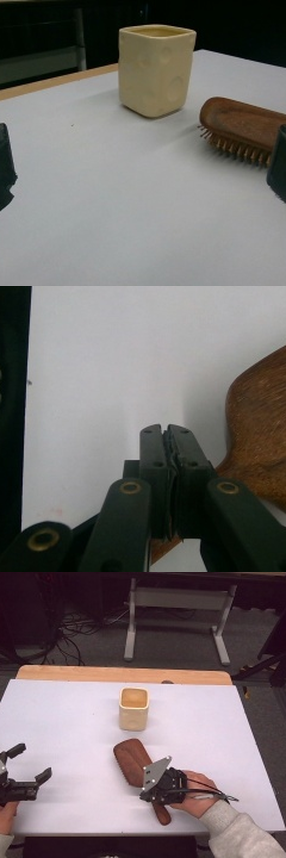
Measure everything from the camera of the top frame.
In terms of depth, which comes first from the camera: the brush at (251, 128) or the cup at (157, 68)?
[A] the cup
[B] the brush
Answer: B
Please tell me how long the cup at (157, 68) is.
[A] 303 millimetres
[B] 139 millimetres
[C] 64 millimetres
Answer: B
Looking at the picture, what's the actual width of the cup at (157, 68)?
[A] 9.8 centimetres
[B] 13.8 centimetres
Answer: A
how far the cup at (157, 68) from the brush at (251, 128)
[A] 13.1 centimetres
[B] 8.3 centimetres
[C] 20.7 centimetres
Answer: A
